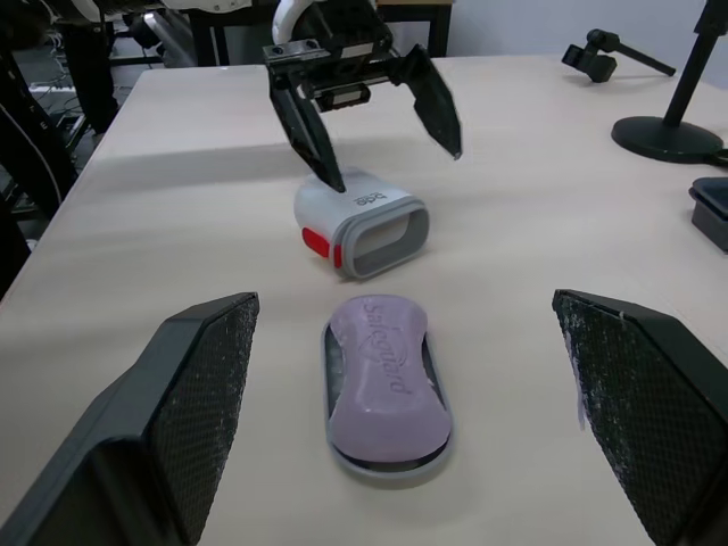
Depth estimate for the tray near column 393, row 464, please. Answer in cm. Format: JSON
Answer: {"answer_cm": 19.2}
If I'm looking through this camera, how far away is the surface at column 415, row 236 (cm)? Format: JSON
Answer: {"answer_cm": 32.2}
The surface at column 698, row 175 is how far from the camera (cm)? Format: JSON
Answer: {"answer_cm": 45.5}
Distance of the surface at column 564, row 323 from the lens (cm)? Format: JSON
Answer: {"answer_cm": 10.1}
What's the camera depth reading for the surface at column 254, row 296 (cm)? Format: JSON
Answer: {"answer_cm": 10.4}
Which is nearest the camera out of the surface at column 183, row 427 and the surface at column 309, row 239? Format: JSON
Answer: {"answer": "surface at column 183, row 427"}
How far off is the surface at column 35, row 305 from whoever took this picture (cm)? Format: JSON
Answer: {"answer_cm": 29.5}
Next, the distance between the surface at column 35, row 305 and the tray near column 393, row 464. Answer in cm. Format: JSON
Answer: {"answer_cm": 26.2}
